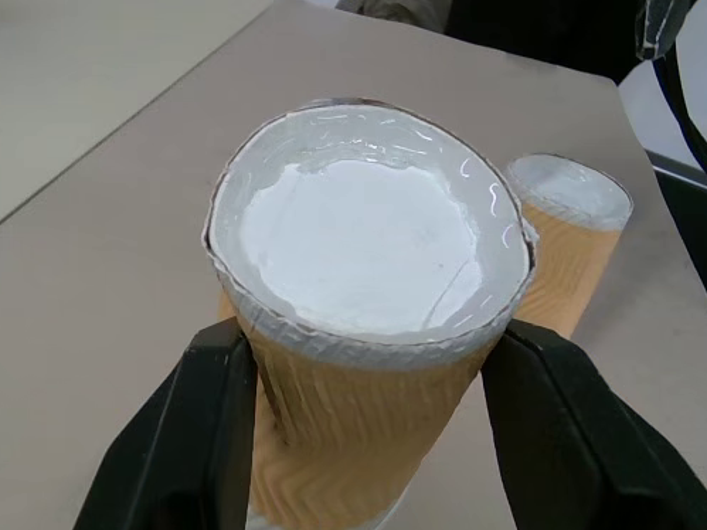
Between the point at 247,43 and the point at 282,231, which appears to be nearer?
the point at 282,231

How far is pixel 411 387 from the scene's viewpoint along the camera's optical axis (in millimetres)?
84

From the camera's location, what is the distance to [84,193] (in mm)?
309

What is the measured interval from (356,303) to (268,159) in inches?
1.35

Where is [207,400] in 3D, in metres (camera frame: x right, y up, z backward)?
(-0.019, -0.017, -0.070)

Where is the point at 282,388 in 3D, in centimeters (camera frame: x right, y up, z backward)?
(-1.1, -2.0, -8.8)

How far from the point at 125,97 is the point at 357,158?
1.180 feet

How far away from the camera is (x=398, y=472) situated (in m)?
0.105

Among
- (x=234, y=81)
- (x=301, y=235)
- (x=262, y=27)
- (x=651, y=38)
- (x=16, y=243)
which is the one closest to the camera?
(x=301, y=235)

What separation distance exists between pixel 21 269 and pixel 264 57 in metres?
0.335

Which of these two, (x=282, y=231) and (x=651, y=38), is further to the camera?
(x=651, y=38)

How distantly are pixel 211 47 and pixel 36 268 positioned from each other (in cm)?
32.4

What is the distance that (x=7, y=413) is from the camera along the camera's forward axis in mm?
197

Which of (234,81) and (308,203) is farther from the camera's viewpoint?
(234,81)

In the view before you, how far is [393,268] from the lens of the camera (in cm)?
9.0

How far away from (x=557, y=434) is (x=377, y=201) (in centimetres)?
4.9

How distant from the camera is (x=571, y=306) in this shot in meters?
0.252

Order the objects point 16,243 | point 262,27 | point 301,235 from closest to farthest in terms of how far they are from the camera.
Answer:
point 301,235 < point 16,243 < point 262,27

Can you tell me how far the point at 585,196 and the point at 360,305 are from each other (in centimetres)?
18.4

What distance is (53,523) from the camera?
170 millimetres

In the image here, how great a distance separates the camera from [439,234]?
98 mm

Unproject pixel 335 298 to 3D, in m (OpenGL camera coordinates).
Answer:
(-0.003, -0.005, -0.084)

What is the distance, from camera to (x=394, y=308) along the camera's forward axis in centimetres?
8.4
